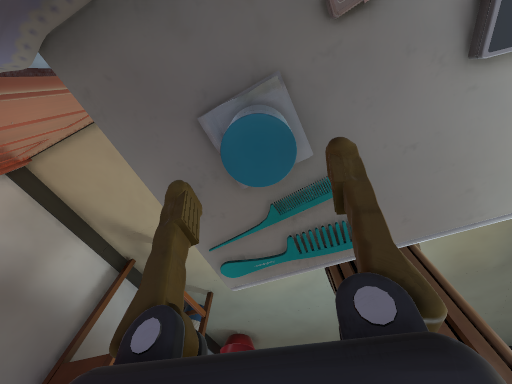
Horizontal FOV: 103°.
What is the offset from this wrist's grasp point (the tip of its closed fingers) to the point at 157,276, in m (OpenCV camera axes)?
(-0.040, 0.042, -0.055)

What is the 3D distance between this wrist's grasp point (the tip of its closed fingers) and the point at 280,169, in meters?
0.036

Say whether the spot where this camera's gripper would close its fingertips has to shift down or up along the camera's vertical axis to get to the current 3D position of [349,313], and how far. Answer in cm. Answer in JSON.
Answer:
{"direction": "down", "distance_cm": 3.9}

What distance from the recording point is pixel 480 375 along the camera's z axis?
0.096ft

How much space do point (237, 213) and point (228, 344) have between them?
2.014 m

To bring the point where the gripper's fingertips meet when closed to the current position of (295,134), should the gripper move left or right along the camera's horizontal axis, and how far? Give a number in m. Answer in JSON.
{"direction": "right", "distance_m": 0.037}

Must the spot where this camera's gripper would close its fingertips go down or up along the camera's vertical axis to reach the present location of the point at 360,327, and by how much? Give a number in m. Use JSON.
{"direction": "down", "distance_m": 0.040}

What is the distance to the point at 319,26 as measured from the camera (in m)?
0.157

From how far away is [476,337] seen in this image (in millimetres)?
345

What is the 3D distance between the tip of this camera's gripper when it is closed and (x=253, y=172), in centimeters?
3.2

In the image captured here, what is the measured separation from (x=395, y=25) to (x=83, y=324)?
155.1 cm

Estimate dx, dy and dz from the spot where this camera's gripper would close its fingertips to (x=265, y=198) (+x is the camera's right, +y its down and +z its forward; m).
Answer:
(0.010, 0.017, 0.102)

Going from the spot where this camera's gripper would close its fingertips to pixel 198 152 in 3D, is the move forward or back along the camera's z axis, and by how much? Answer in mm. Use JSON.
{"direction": "forward", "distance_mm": 75}

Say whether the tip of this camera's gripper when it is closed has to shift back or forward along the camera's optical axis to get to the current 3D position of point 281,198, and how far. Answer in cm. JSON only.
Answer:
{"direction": "forward", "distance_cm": 10.1}

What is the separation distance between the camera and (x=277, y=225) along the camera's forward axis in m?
0.257

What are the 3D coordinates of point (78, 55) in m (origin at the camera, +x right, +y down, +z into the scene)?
(-0.148, -0.114, 0.170)

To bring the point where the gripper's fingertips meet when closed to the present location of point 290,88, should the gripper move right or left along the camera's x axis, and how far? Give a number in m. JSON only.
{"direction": "right", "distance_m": 0.029}

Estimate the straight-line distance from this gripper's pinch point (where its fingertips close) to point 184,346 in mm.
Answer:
95

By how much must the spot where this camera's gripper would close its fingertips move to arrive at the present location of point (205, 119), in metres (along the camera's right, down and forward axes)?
(-0.048, -0.058, 0.051)

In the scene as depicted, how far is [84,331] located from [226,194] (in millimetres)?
1311
